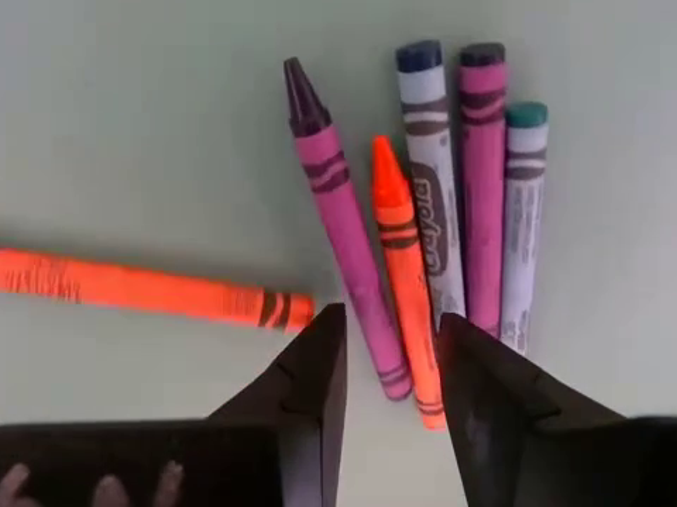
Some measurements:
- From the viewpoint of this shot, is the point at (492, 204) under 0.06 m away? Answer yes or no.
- no
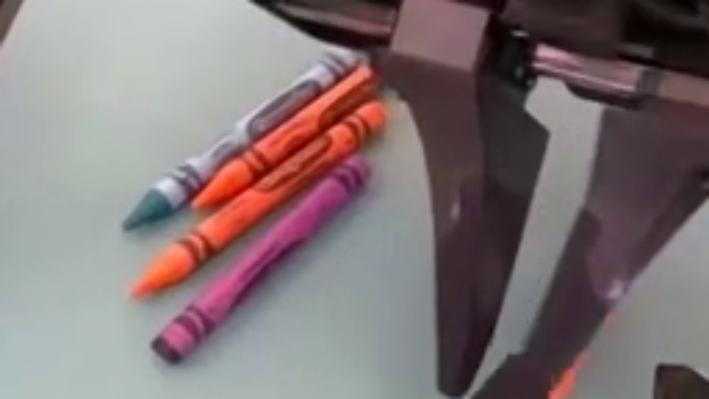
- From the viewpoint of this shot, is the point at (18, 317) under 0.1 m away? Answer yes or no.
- no
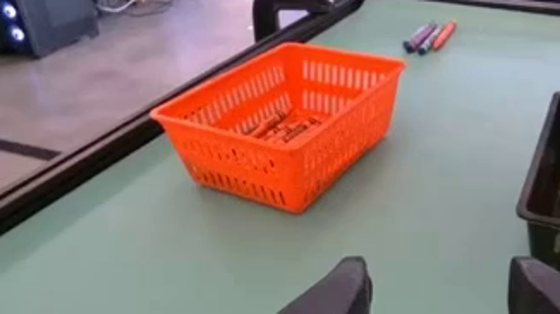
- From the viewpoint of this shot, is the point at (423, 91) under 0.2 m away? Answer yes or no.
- no
